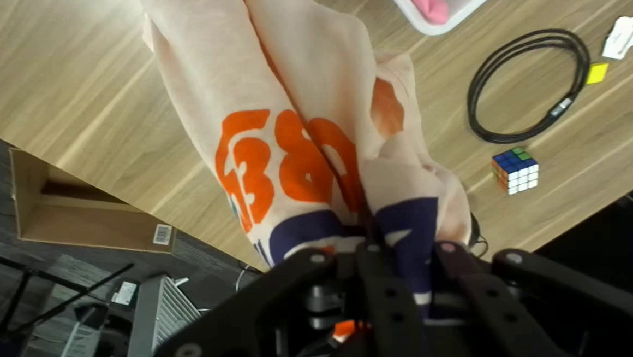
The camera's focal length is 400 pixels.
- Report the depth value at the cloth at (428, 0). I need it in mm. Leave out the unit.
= 479
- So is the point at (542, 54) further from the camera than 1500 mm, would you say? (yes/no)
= No.
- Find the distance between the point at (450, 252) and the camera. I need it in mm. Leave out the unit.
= 126
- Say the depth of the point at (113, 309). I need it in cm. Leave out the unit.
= 207.6
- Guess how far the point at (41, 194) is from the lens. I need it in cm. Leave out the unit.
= 142.0
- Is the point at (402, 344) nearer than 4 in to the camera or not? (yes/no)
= Yes.
